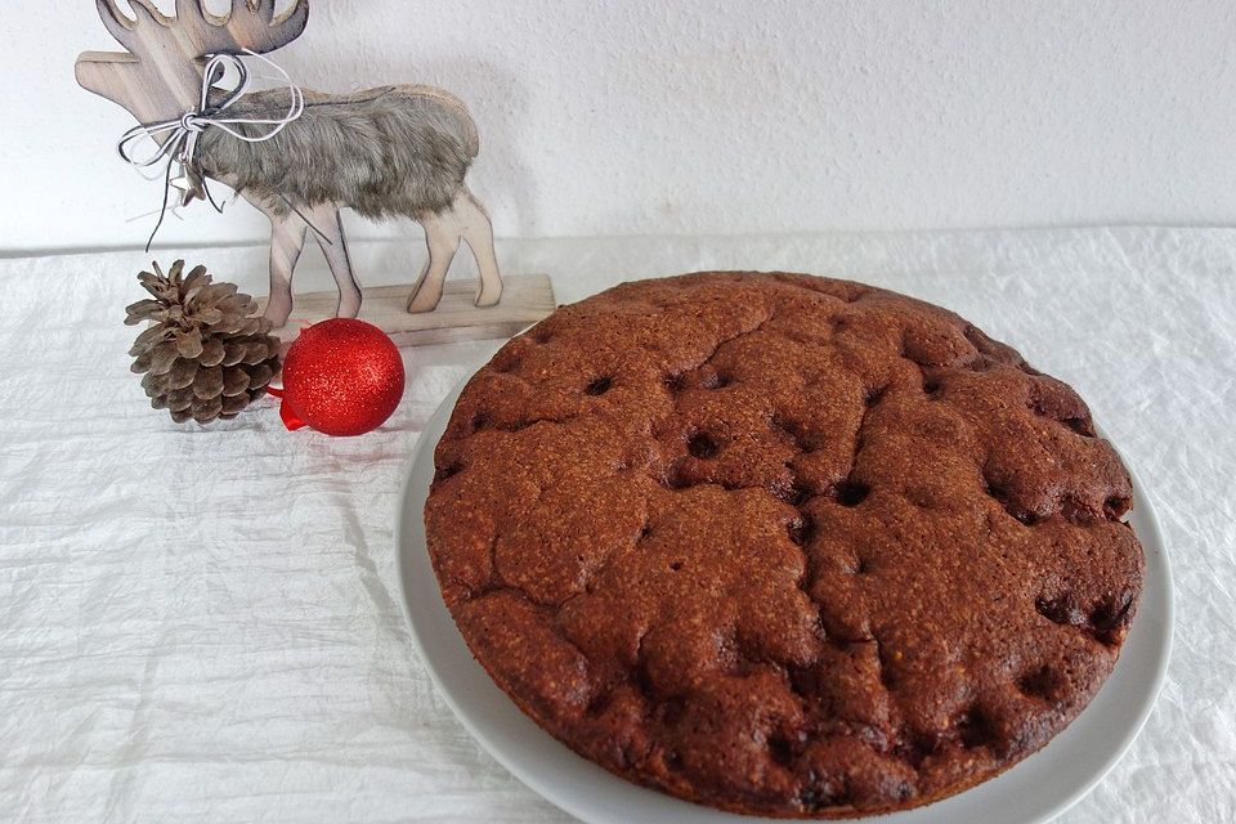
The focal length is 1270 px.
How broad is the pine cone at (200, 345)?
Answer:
67 mm
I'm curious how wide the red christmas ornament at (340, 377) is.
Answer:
62 mm
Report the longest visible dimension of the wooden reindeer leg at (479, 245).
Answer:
63 mm
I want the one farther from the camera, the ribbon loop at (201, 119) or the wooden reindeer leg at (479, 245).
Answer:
the wooden reindeer leg
